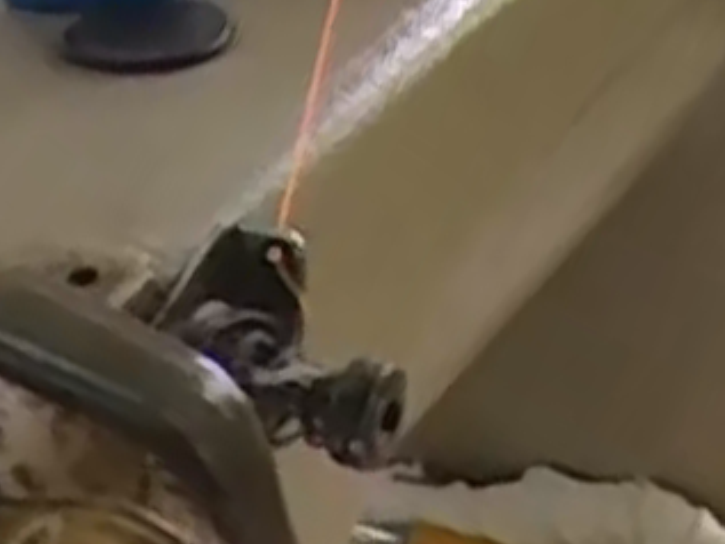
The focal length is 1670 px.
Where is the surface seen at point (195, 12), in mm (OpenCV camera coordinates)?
(-23, -37, 243)

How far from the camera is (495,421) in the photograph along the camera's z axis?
18.33 inches

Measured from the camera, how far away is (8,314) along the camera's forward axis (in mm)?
156

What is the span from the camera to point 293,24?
9.70 inches

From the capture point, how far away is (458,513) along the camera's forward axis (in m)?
0.47

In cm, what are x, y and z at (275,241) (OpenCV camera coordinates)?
(-1.0, -0.4, 19.5)

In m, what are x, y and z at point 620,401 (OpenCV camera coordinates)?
(0.071, 0.035, 0.453)

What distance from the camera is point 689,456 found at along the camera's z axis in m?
0.46

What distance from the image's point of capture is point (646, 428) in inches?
18.04

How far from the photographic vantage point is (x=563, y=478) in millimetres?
469

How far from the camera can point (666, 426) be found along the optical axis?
0.46 m

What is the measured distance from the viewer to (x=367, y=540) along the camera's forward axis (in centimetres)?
47.1
